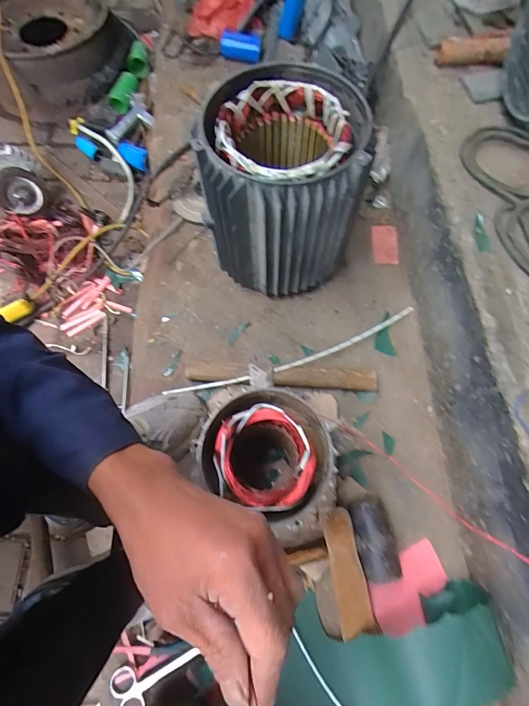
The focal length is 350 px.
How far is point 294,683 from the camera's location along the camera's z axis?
45.1 cm

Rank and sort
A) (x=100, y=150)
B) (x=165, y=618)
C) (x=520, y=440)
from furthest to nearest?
(x=100, y=150), (x=520, y=440), (x=165, y=618)

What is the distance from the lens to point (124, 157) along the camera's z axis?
1019mm

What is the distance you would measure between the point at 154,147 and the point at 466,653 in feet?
3.75

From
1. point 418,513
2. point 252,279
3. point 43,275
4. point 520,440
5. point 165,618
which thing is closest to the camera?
point 165,618

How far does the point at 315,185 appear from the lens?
439 mm

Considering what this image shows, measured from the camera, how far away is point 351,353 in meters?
0.64

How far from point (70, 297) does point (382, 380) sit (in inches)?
29.21

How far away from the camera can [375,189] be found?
0.77m

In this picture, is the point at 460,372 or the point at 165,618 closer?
the point at 165,618

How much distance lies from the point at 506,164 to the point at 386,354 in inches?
14.02

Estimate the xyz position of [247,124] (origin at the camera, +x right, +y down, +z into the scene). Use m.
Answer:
(-0.025, -0.350, 0.543)

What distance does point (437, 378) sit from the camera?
1.977ft

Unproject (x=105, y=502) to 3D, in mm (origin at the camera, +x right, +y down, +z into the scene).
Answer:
(-104, 98, 233)

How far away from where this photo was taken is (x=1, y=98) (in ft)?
3.77

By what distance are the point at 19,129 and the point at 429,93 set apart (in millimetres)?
1209

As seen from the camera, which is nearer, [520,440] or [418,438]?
[520,440]

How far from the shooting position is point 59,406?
10.62 inches

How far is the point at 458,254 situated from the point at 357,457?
0.35 meters

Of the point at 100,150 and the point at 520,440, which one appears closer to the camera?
the point at 520,440

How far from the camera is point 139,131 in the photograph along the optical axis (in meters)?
1.10

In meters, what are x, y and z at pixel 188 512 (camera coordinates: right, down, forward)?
(-0.047, 0.098, 0.219)

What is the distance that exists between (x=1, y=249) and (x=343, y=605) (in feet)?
3.11
